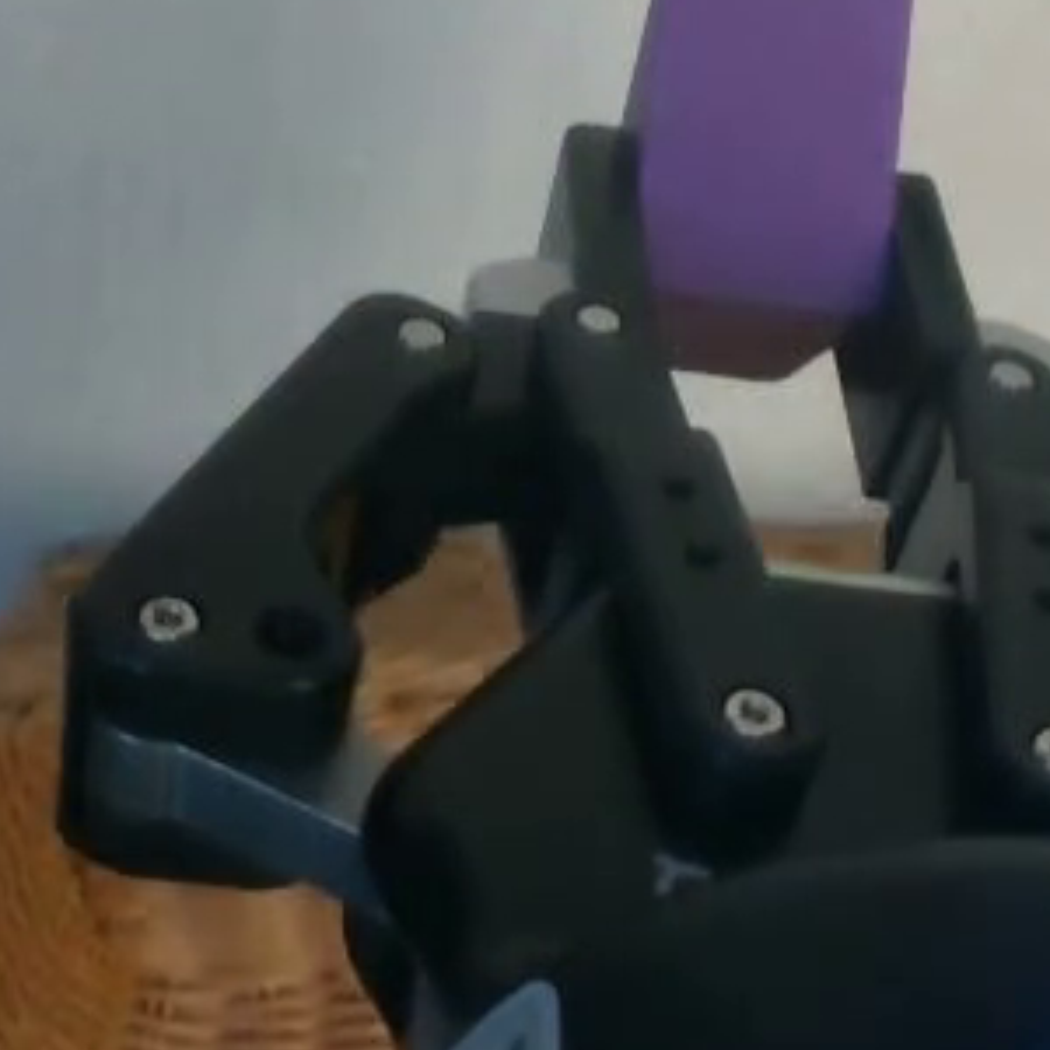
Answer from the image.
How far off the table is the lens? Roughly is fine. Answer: The camera is 33 cm above the table.
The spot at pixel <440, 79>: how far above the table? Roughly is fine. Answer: Measured up from the table, the spot at pixel <440, 79> is at 0 cm.
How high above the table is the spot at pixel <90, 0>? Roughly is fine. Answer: Measured up from the table, the spot at pixel <90, 0> is at 0 cm.
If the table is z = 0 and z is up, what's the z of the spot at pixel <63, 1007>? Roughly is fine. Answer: The spot at pixel <63, 1007> is 3 cm above the table.
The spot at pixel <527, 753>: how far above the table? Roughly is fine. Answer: Relative to the table, the height of the spot at pixel <527, 753> is 23 cm.
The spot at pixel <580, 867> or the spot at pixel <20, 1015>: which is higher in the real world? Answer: Of the spot at pixel <580, 867> and the spot at pixel <20, 1015>, the spot at pixel <580, 867> is higher.
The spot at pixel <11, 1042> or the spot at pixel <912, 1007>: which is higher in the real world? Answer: Of the spot at pixel <11, 1042> and the spot at pixel <912, 1007>, the spot at pixel <912, 1007> is higher.
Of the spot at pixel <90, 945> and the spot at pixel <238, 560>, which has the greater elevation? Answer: The one that's higher is the spot at pixel <238, 560>.
